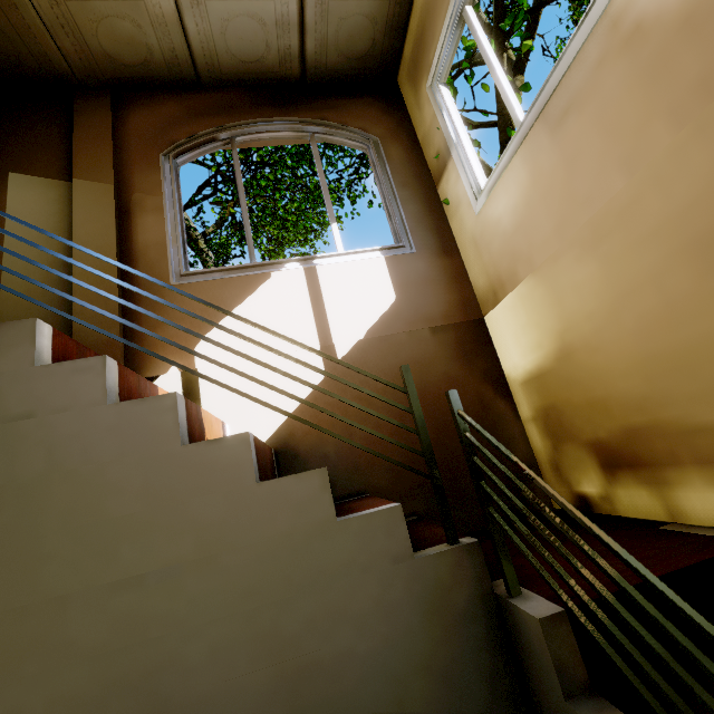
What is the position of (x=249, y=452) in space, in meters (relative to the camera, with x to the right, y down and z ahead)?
(-0.44, 0.39, 1.47)

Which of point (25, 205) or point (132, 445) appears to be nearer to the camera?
point (132, 445)

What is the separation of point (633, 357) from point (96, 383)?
8.03ft

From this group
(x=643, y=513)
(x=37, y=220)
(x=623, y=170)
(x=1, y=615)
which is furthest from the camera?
(x=37, y=220)

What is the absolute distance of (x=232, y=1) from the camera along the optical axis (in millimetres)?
2881

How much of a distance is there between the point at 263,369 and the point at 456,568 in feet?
5.81

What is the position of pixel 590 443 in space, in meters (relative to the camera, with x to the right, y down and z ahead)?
(1.37, 0.51, 2.10)

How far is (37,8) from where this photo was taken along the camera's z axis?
2.66m

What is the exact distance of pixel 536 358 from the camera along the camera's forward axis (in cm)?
243

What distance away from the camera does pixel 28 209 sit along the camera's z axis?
2805 millimetres

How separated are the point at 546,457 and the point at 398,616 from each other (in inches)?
66.1

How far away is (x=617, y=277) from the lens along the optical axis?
174 cm

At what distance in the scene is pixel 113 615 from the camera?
1250 mm

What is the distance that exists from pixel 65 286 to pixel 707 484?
396 cm

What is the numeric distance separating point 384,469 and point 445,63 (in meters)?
3.24

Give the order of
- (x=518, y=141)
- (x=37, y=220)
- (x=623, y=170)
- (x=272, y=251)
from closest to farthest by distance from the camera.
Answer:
(x=623, y=170) < (x=518, y=141) < (x=37, y=220) < (x=272, y=251)

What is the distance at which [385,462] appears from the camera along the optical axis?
2498 millimetres

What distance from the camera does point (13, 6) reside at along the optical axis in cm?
262

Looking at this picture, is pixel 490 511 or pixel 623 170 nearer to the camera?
pixel 490 511

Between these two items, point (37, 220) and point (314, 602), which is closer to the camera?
point (314, 602)

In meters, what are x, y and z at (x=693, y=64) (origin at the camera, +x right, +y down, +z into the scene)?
(1.23, -1.07, 1.30)

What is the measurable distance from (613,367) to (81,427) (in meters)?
2.48

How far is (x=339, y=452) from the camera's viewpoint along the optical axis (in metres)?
2.48
